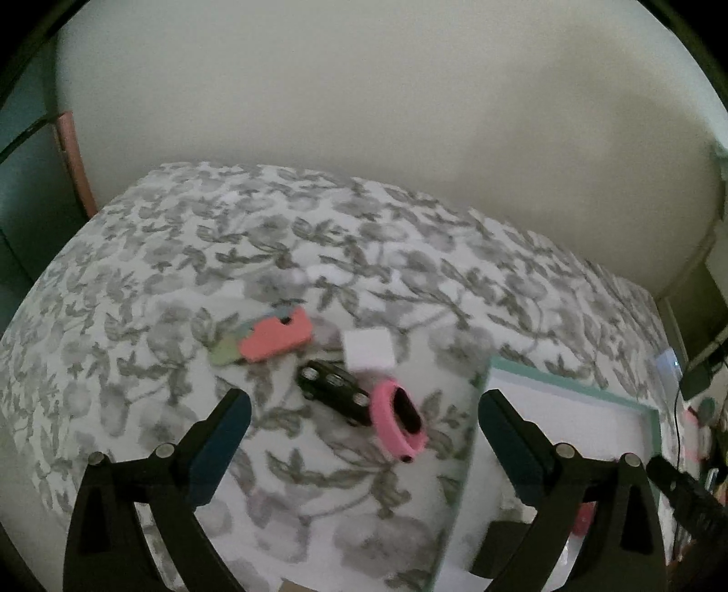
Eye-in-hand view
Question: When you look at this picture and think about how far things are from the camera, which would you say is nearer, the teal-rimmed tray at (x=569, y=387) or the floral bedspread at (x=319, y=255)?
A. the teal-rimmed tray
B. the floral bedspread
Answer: A

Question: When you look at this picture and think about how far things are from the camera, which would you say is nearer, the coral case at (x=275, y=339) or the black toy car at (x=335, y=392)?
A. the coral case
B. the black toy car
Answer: B

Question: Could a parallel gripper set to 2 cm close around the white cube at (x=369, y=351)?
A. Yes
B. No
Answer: B

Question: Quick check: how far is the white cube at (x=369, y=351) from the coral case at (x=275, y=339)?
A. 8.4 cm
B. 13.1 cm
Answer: A

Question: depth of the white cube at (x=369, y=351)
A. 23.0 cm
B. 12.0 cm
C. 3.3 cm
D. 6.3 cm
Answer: A

